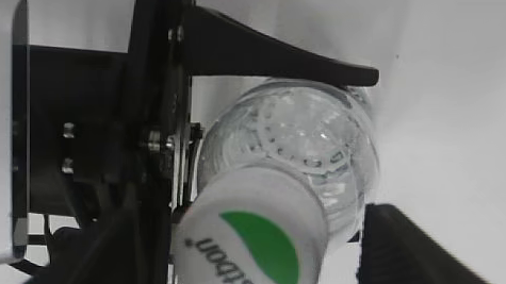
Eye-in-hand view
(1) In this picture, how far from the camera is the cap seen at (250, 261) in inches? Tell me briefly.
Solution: Roughly 4.1in from the viewpoint.
